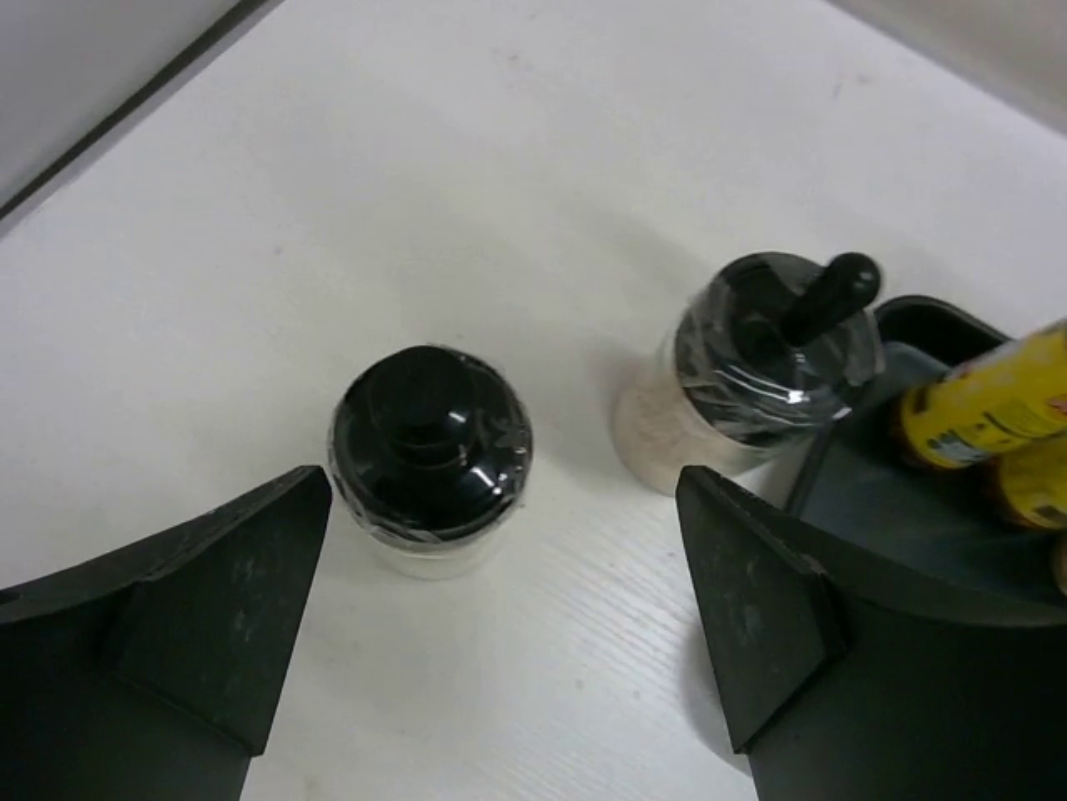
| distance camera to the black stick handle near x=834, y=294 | 179 mm |
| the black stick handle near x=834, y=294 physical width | 14 mm |
